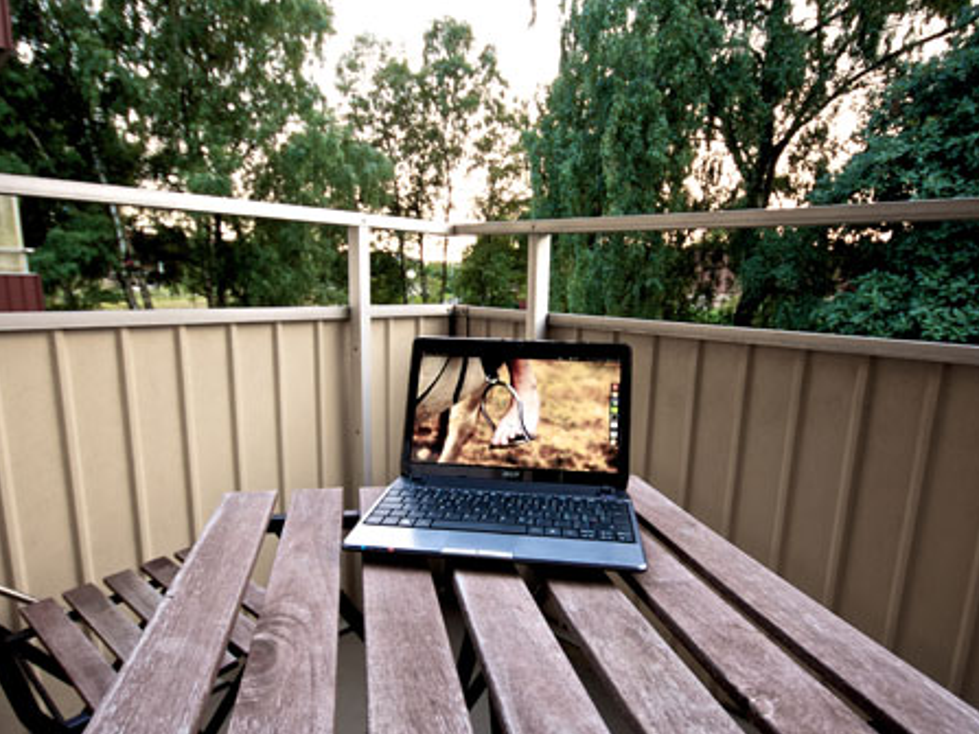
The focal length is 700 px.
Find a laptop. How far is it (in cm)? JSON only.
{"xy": [511, 456], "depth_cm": 80.6}
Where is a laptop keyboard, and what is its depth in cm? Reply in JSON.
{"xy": [504, 513], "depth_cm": 72.2}
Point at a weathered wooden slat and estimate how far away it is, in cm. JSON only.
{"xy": [855, 658], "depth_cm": 54.0}
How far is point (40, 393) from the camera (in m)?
1.11
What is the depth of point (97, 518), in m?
1.21
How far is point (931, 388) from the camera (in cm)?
98.0
